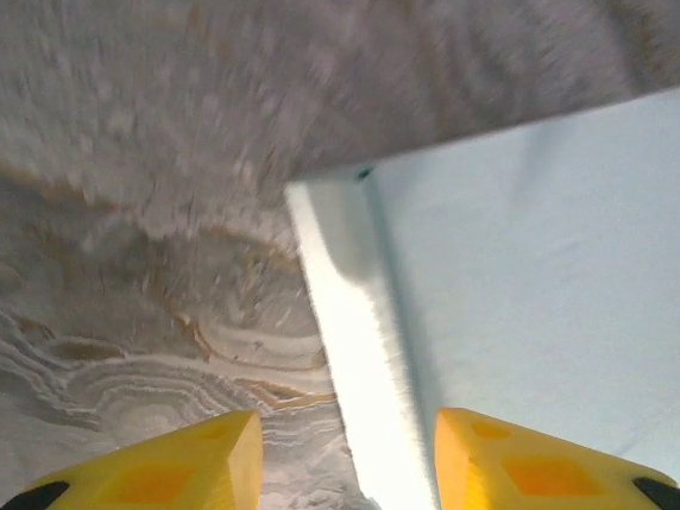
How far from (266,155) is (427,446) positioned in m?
0.09

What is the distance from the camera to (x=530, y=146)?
4.69 inches

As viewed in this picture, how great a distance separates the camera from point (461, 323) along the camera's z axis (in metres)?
0.11

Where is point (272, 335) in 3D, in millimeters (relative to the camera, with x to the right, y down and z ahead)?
(-19, 23, 134)

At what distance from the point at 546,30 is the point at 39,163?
0.17 metres

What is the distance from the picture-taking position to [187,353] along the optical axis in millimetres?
124

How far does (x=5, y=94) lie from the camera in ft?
0.33

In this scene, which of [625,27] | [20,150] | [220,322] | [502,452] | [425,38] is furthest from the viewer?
[625,27]

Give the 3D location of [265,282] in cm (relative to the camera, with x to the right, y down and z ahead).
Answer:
(-2.1, 0.8, 13.1)

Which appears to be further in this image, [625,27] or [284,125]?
[625,27]

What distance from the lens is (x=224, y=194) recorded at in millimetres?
124

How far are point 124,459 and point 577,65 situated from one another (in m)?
0.20

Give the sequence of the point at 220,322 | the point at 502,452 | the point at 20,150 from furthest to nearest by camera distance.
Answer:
1. the point at 220,322
2. the point at 20,150
3. the point at 502,452

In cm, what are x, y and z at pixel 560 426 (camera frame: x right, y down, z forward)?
(6.6, 5.1, 13.7)

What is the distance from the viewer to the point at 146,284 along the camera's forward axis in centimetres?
11.8

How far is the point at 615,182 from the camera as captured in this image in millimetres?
141

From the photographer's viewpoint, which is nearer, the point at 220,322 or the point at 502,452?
the point at 502,452

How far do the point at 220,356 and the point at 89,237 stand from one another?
45 millimetres

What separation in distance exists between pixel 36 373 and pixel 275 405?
0.202 feet

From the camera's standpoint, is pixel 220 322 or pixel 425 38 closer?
pixel 220 322

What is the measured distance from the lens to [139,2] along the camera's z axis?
4.39 inches

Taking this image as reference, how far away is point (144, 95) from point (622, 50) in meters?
0.18

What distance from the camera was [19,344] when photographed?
10.7cm
